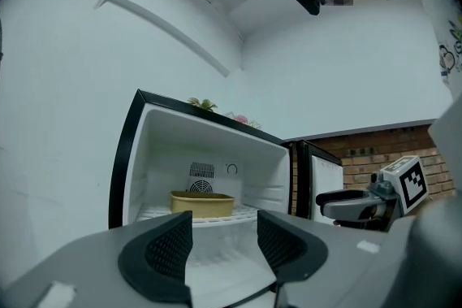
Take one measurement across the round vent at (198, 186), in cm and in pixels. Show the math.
True span ≈ 6.8 cm
Edges: (191, 186), (211, 186)
Span in the image = 211 − 191 = 20 px
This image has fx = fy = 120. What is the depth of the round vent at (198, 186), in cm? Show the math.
Distance from the camera = focal length × true span / span in the image = 120 × 6.8 / 20 = 40.8 cm
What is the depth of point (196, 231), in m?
0.367
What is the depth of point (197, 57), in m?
0.846
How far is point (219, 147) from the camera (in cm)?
35.3
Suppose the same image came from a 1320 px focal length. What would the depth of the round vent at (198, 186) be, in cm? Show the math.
Distance from the camera = focal length × true span / span in the image = 1320 × 6.8 / 20 = 448.8 cm
